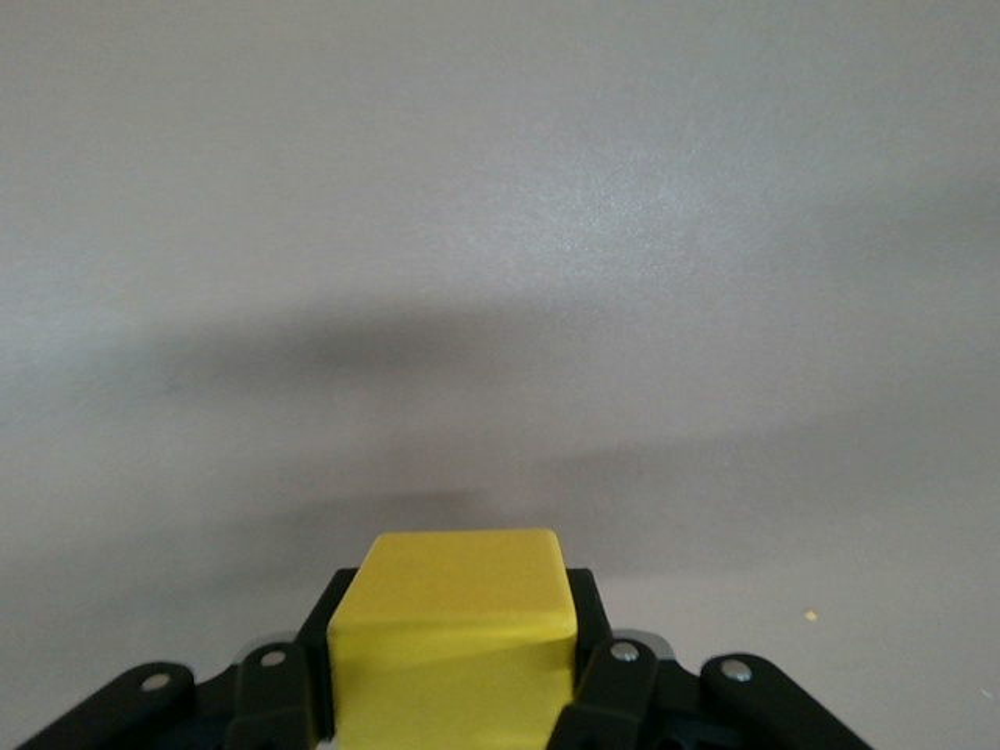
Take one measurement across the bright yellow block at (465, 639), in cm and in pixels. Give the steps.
True span ≈ 4.8 cm
Endpoints: (328, 639), (574, 639)
Span in the image = 574 - 328 = 246 px
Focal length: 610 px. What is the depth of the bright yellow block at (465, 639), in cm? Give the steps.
Distance = focal length · true span / span in the image = 610 · 4.8 / 246 = 11.9 cm
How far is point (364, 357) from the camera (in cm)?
22.0
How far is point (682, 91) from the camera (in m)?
0.207
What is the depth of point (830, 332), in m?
0.220
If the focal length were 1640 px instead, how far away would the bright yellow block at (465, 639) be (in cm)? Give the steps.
Distance = focal length · true span / span in the image = 1640 · 4.8 / 246 = 32.0 cm
